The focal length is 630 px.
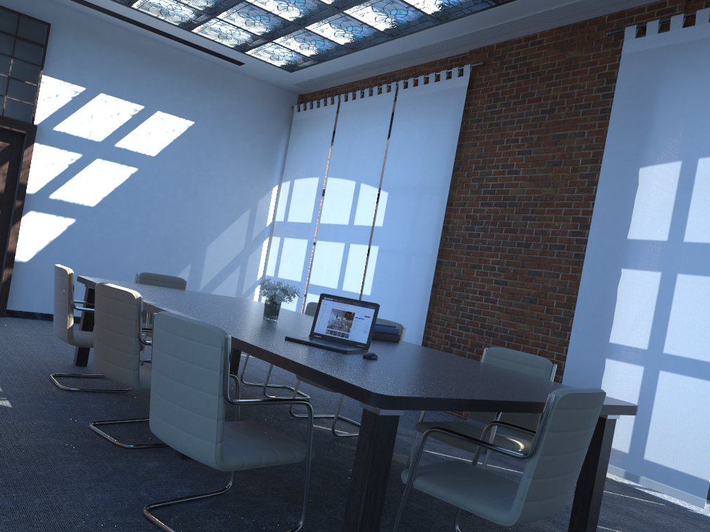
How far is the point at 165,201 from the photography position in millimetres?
8992

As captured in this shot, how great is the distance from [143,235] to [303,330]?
17.7 feet

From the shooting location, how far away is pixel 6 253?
25.5 feet

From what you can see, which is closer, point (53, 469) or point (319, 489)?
point (53, 469)

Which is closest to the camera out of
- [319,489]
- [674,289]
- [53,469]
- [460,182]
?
[53,469]

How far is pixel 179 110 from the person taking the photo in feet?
29.6

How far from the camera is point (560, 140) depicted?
599 cm

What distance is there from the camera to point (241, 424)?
3048 millimetres

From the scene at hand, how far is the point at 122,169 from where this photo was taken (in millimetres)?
8613

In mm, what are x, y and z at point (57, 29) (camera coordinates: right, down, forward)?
(-3745, -2980, 8016)

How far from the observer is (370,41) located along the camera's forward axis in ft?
24.5

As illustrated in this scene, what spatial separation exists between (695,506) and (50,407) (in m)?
4.65

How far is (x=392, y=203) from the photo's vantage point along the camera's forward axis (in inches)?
304

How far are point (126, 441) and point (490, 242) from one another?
161 inches

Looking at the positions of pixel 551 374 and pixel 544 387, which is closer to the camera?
pixel 544 387

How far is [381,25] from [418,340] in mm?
3493

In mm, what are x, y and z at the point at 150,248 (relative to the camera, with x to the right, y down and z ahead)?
(-2909, -250, 8917)

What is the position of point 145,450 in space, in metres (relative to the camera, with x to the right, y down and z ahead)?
(-1.23, 1.08, 3.64)

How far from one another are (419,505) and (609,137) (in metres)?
3.67

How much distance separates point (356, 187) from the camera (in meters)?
8.35

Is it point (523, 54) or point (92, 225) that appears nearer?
point (523, 54)

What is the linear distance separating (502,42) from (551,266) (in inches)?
102

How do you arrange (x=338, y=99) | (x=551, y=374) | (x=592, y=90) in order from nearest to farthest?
(x=551, y=374), (x=592, y=90), (x=338, y=99)
